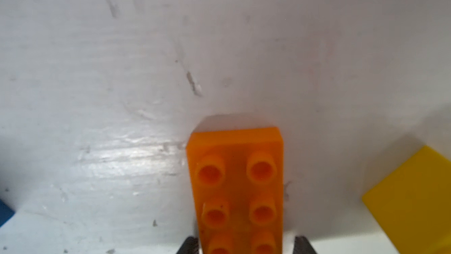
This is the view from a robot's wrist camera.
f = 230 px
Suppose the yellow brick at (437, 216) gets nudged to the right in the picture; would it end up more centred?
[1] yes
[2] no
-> 2
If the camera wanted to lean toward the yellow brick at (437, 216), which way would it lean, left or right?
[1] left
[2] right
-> 2
